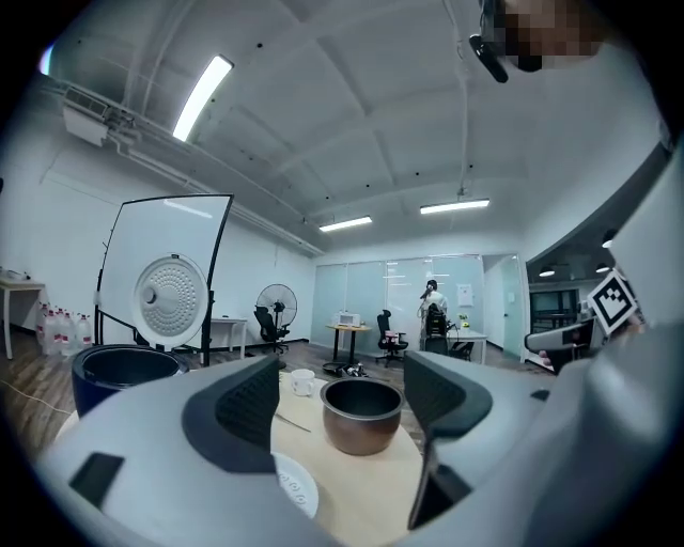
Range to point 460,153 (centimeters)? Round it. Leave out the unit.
201

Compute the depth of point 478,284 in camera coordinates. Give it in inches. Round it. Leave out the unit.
108

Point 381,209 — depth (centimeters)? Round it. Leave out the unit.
380

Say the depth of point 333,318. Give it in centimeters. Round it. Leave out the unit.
316

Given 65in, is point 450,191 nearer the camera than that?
No

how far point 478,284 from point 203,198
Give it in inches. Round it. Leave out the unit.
167

